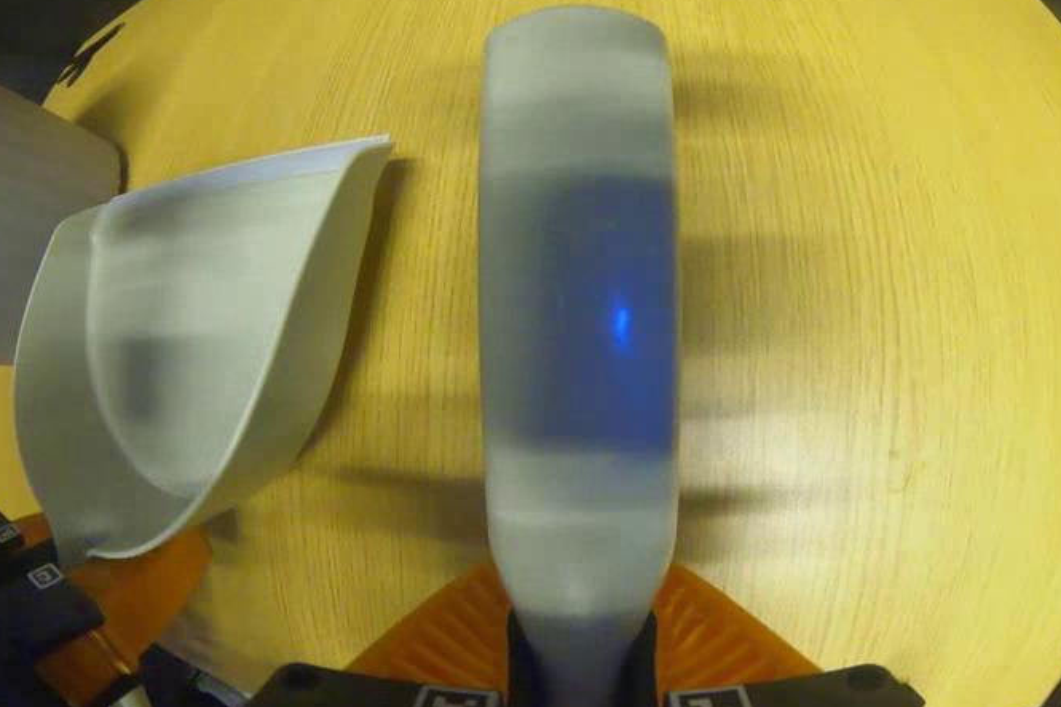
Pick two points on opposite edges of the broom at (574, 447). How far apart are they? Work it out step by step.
Real size ≈ 3.4 cm
Edge pixels: (484, 447), (675, 447)
Size in the image = 675 − 484 = 191 px
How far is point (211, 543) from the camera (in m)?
0.175
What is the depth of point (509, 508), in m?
0.086
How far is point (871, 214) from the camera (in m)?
0.147
